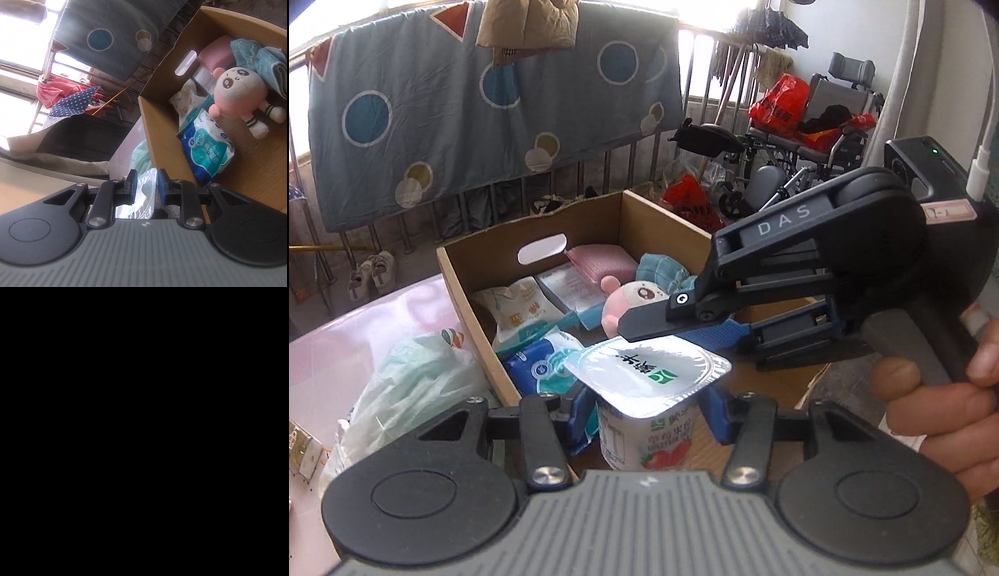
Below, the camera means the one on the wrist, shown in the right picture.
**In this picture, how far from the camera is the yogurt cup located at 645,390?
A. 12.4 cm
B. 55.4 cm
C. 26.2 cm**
A. 12.4 cm

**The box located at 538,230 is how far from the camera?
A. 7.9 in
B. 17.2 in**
B. 17.2 in

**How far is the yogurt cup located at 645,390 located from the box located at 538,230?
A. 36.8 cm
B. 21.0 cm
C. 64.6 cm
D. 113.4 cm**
A. 36.8 cm

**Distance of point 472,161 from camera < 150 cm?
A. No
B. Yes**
B. Yes

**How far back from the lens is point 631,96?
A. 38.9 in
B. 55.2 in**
B. 55.2 in

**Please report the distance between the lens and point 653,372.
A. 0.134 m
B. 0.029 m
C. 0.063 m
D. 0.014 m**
A. 0.134 m

